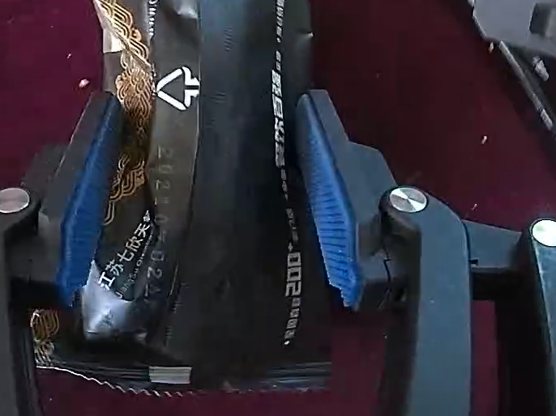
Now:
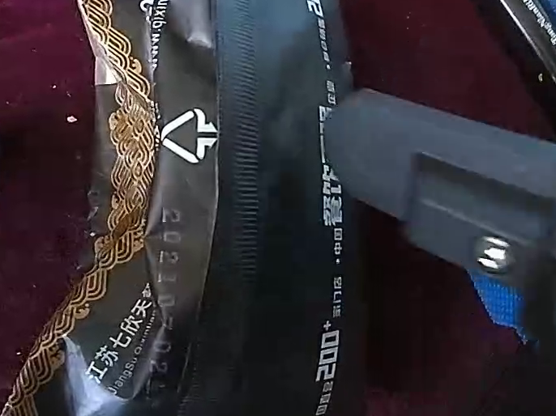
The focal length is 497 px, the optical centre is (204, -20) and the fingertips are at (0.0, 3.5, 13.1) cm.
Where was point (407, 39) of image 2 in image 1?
[370, 10]
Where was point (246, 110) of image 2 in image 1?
[223, 68]
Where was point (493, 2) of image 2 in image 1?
out of view
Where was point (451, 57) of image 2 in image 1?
[409, 26]
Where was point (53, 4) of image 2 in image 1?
out of view
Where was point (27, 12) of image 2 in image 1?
out of view
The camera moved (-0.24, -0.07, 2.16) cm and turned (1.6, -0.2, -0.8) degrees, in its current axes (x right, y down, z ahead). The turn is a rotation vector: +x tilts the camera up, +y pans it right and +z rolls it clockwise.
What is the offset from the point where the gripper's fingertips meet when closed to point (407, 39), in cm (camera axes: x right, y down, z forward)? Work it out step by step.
Match in image 1: (370, 10)
Lens distortion: too large to triangulate
Depth by eye ≈ 12.5 cm
Right of the camera ≈ 5.5 cm
Down from the camera ≈ 1.6 cm
From the fingertips = (right, down, depth) − fingertips = (5.5, 1.6, 12.5) − (0.0, 3.5, 13.1) = (5.5, -1.9, -0.6) cm
Between the fingers? no
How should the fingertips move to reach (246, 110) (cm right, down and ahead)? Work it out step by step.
Match in image 1: (223, 68)
Lens distortion: too large to triangulate
Depth by eye ≈ 8.3 cm
Right of the camera = (x − centre x) × depth / focal length = (246 − 204) × 8.3 / 497 = 0.7 cm
Down from the camera = (y − centre y) × depth / focal length = (110 − (-20)) × 8.3 / 497 = 2.2 cm
From the fingertips = (right, down, depth) − fingertips = (0.7, 2.2, 8.3) − (0.0, 3.5, 13.1) = (0.7, -1.3, -4.8) cm
Between the fingers? no
